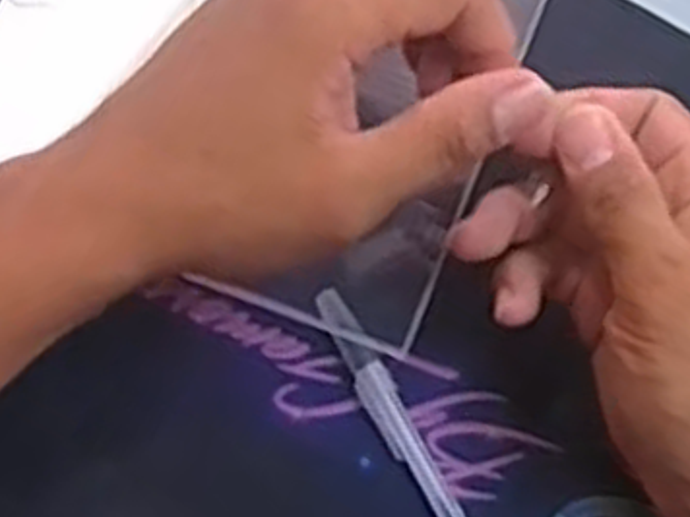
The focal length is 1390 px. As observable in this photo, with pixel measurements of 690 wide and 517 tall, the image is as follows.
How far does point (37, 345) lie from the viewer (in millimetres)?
406

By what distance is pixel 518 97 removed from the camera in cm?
39.4

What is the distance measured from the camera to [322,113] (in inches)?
15.19

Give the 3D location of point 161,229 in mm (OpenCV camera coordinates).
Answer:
(-50, -8, 386)

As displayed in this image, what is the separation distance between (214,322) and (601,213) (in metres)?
0.14

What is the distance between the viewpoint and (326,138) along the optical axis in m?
0.39

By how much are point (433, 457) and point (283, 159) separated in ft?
0.40

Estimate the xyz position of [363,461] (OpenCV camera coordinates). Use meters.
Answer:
(0.006, 0.066, 0.449)

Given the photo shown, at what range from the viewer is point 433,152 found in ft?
1.26

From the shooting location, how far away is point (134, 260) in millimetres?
391

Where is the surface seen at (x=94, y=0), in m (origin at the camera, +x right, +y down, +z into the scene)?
(-0.088, -0.091, 0.496)

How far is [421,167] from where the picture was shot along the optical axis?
386 mm

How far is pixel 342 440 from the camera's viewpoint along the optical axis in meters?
0.45

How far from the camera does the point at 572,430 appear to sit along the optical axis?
45.8cm
